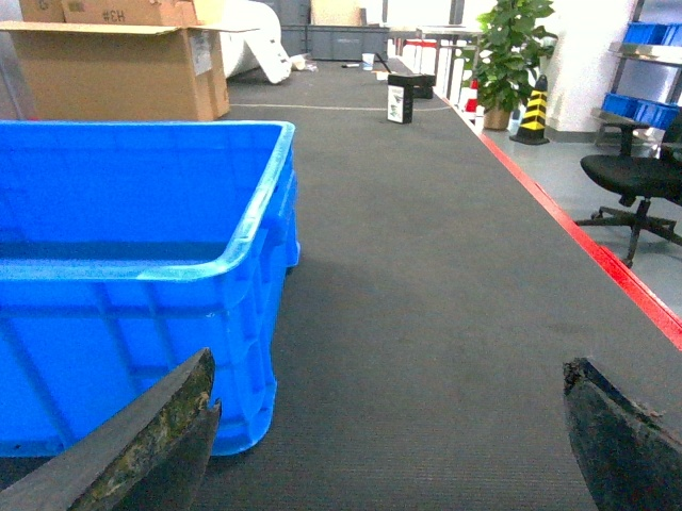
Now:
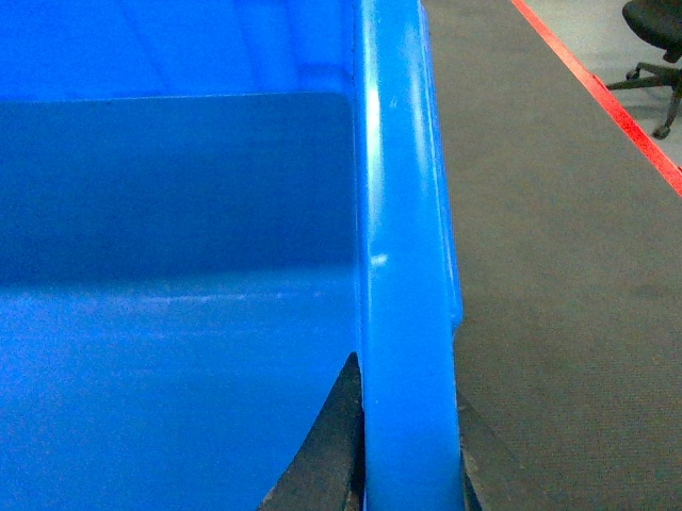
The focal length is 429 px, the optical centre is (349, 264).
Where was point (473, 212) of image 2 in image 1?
[418, 264]
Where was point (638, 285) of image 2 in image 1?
[559, 325]
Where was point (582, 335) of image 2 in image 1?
[502, 357]
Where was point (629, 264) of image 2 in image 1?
[552, 309]
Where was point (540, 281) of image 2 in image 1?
[470, 316]
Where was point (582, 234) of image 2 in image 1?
[513, 286]
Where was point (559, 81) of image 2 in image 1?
[508, 184]
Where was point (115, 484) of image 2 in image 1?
out of view
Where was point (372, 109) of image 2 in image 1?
moved
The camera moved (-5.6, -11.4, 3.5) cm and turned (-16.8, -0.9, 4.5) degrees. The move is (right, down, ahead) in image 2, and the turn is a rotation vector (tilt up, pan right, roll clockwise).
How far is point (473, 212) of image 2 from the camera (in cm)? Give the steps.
Same point in image 1: (418, 264)
Lens distortion: small
With the camera's turn undone = (418, 264) rotated by (16.8, 0.9, -4.5) degrees = (423, 128)
Shift in y = 128 - 212 = -84 px
Pixels from centre = 128 - 264 = -136 px
Depth = (focal length * move down - pixels from centre * move ahead) / shift = (429 * (-11.4) - (-136) * 3.5) / (-84) = (-4890.6 - (-476)) / (-84) = -4414.6 / (-84) = 52.6 cm
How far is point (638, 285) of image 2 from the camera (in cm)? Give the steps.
Same point in image 1: (559, 325)
Lens distortion: small
With the camera's turn undone = (559, 325) rotated by (16.8, 0.9, -4.5) degrees = (568, 181)
Shift in y = 181 - 285 = -104 px
Pixels from centre = 181 - 264 = -83 px
Depth = (focal length * move down - pixels from centre * move ahead) / shift = (429 * (-11.4) - (-83) * 3.5) / (-104) = (-4890.6 - (-290.5)) / (-104) = -4600.1 / (-104) = 44.2 cm
